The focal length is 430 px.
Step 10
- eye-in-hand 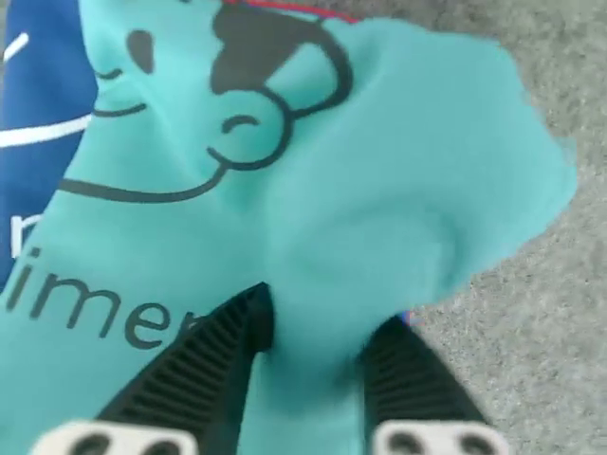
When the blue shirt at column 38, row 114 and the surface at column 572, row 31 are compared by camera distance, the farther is the surface at column 572, row 31.
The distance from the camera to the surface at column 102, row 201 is 5.2 inches.
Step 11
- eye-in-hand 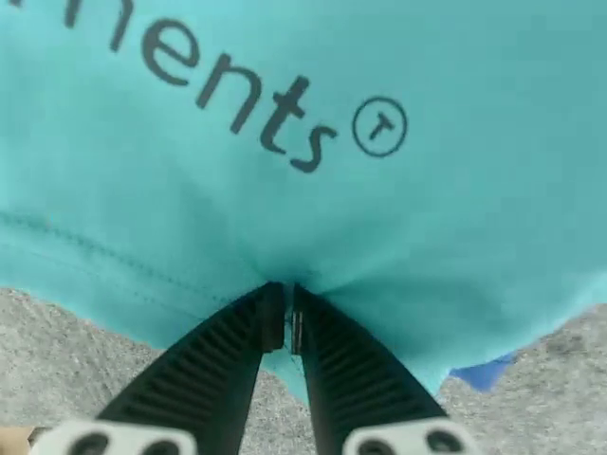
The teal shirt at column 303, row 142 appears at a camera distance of 3.5 inches.
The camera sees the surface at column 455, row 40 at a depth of 2.9 inches.
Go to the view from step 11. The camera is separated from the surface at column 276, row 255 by 4.2 inches.
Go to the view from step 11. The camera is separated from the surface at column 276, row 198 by 3.8 inches.
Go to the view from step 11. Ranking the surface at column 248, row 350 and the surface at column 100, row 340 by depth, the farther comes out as the surface at column 100, row 340.
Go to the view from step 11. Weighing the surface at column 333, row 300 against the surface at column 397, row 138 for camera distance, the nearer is the surface at column 397, row 138.
